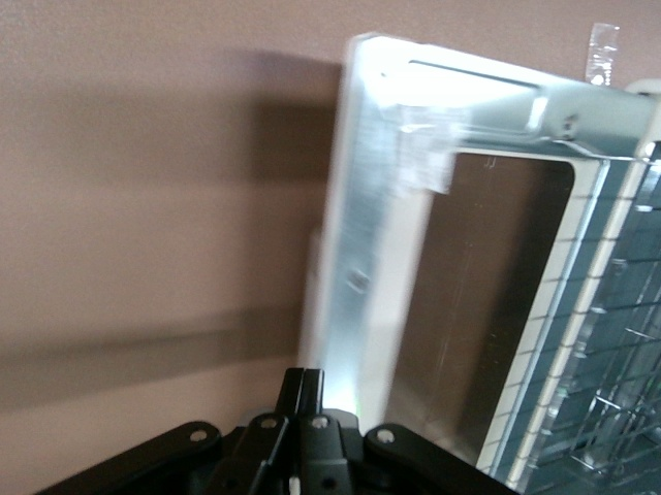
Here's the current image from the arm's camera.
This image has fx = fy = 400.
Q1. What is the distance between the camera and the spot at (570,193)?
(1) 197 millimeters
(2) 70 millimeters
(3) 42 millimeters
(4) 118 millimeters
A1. 1

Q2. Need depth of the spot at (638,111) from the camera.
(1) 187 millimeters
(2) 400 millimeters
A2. 1

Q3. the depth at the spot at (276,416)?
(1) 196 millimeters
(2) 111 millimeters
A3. 2

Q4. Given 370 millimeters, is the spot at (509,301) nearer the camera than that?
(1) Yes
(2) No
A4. 1

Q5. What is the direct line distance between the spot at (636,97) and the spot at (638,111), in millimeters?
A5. 7 millimeters

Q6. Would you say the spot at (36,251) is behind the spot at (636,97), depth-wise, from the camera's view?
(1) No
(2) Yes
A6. 1

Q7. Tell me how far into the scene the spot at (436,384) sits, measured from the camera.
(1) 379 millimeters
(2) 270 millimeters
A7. 2

